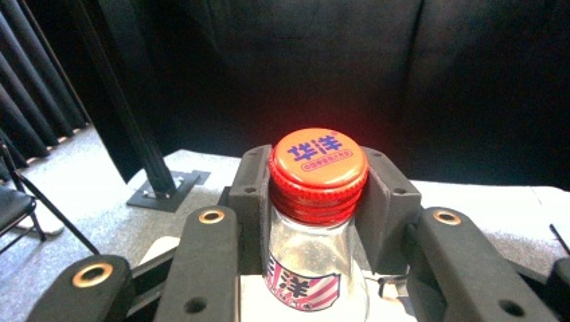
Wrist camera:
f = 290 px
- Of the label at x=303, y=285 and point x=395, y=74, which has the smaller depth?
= label at x=303, y=285
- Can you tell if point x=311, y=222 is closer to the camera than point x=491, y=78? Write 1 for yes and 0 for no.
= 1
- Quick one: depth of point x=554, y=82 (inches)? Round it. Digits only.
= 37
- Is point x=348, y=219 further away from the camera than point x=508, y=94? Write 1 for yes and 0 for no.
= 0
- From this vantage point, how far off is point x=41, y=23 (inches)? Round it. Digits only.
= 39
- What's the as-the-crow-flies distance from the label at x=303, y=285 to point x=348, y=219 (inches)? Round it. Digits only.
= 1
